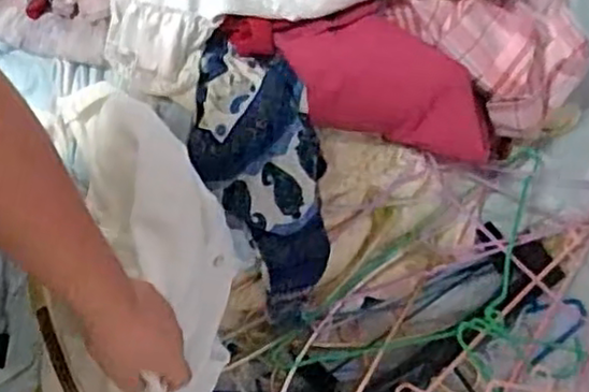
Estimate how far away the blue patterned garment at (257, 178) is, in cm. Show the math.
Edges: (218, 36), (298, 317)
Physical size ≈ 29.8 cm
Size in pixels = √((298 − 218)² + (317 − 36)²) = 292 px
Focal length ≈ 720 px
Depth = focal length × physical size ÷ size in pixels = 720 × 29.8 ÷ 292 = 73.5 cm
